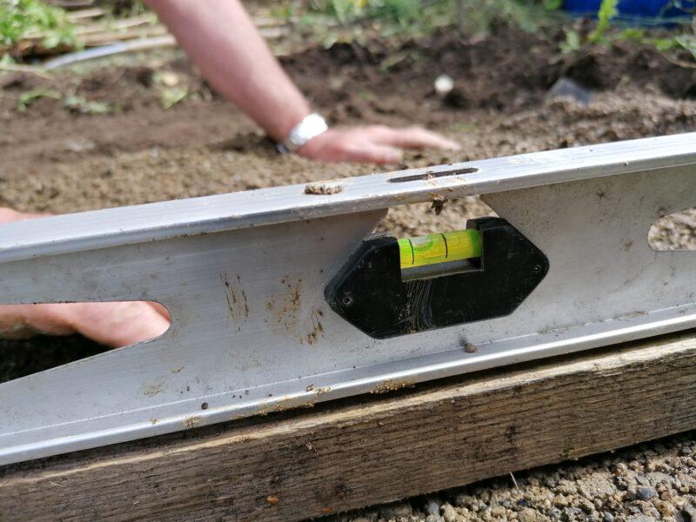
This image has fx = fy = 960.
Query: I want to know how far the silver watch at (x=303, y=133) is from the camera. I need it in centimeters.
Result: Roughly 104.3 centimeters.
